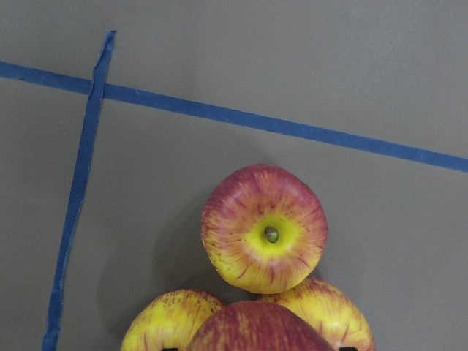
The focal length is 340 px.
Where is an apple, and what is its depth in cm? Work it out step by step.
Pixel: (265, 230)
Edges: (218, 185), (307, 274)
Apparent span = sqrt((307 - 218)**2 + (274 - 185)**2) = 126 px
Physical span ~ 6.4 cm
Distance from the camera = focal length * physical span / apparent span = 340 * 6.4 / 126 = 17.3 cm
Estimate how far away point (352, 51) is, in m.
0.225
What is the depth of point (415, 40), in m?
0.230
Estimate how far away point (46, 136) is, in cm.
20.6
